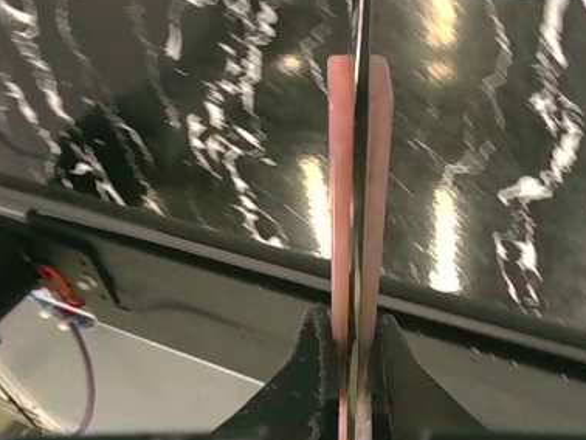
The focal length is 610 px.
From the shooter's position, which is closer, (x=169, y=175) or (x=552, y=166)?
(x=552, y=166)

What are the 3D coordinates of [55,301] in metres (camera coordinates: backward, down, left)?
(-0.610, 0.079, 0.227)

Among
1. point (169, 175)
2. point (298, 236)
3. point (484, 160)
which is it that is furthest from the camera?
point (169, 175)

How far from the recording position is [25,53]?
371 mm

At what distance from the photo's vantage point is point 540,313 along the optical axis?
0.957 ft

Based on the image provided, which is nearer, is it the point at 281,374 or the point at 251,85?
the point at 281,374

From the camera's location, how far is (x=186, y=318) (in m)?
0.484

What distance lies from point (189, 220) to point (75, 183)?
0.098 metres

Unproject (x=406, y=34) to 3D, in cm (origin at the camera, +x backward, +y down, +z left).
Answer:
(-23.4, -7.2, -4.4)

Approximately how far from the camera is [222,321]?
1.513ft

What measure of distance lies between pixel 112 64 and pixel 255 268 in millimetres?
151

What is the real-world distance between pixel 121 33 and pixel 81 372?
0.505 metres

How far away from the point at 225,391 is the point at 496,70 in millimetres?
407

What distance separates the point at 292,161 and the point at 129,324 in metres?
0.299

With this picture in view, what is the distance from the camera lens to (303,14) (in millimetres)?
254

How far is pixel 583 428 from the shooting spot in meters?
0.329

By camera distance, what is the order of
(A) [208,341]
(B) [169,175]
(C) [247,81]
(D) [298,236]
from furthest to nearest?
1. (A) [208,341]
2. (B) [169,175]
3. (D) [298,236]
4. (C) [247,81]

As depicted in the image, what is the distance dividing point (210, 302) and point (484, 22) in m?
0.298

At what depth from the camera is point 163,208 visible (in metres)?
0.405

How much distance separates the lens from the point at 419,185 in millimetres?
280

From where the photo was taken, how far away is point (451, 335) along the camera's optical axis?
1.115 ft

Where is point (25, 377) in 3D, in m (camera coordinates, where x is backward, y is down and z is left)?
(-0.854, 0.214, 0.359)

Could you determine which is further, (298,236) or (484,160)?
(298,236)
